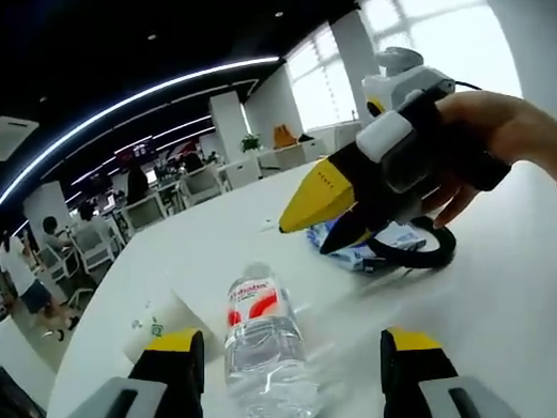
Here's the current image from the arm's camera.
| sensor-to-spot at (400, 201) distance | 14.9 cm |
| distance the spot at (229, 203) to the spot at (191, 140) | 551.5 cm |
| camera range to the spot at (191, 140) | 553.3 cm |
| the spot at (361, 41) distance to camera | 258.1 cm |
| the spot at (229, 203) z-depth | 78.6 cm |
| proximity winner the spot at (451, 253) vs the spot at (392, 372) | the spot at (392, 372) |
